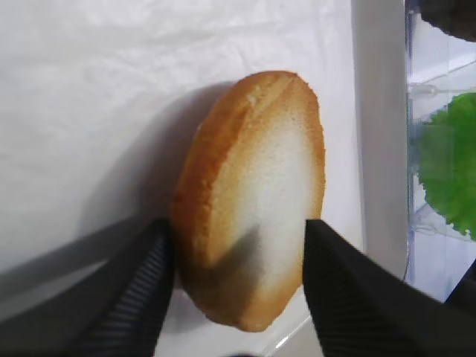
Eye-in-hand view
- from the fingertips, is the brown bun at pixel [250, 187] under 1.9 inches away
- Yes
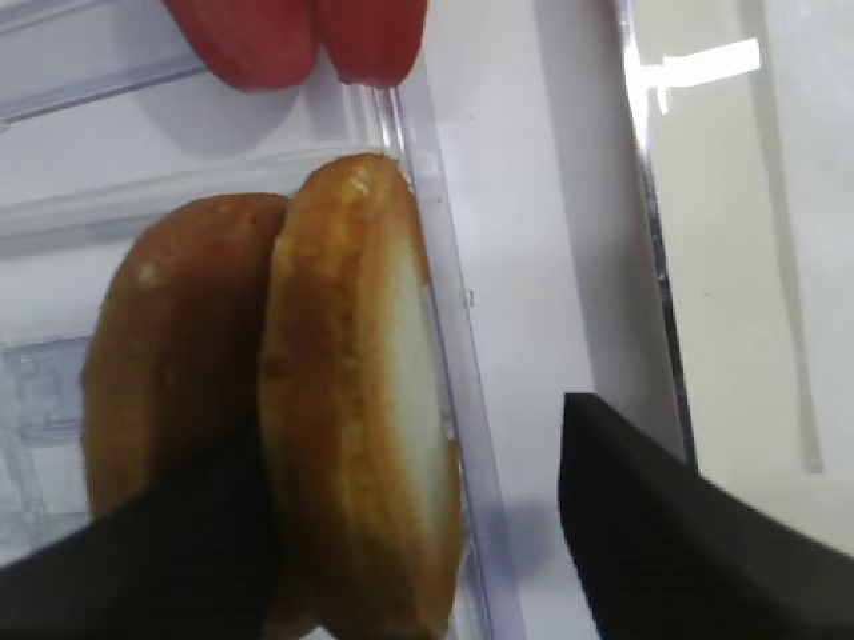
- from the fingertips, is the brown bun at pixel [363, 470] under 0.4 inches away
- No
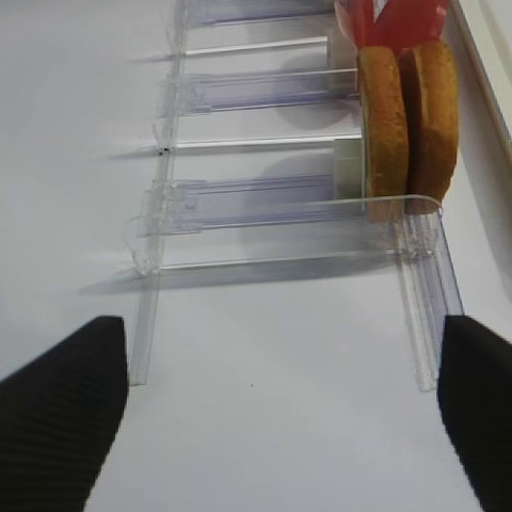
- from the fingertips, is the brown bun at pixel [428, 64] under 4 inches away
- No
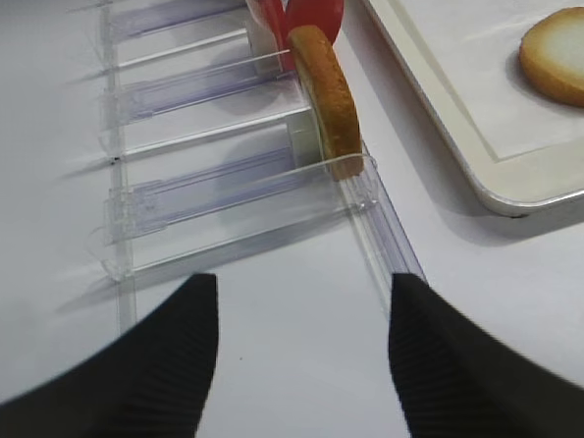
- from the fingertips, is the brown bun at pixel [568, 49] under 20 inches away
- Yes
